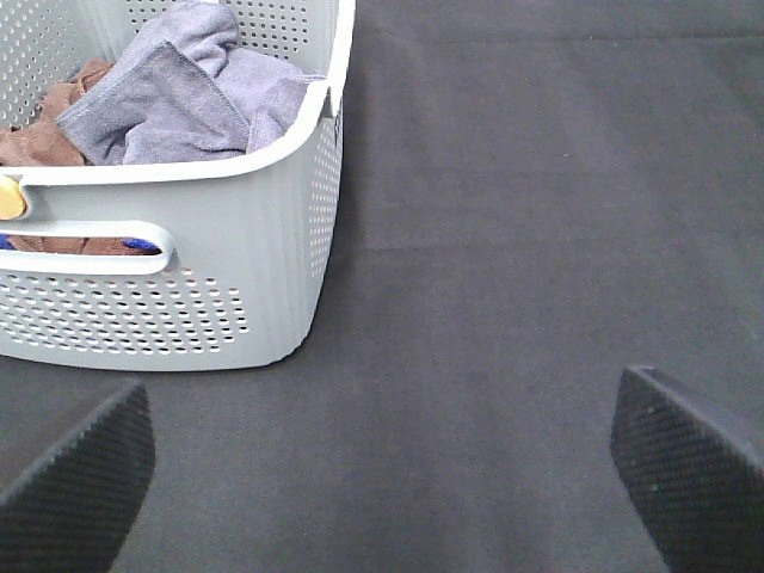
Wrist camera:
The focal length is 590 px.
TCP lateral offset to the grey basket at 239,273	left 7.1 cm
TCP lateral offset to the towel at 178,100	left 14.3 cm
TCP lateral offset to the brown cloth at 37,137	left 25.4 cm
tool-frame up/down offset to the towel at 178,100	up 2.8 cm
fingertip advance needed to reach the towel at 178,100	34.9 cm
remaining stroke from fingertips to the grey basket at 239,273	18.8 cm
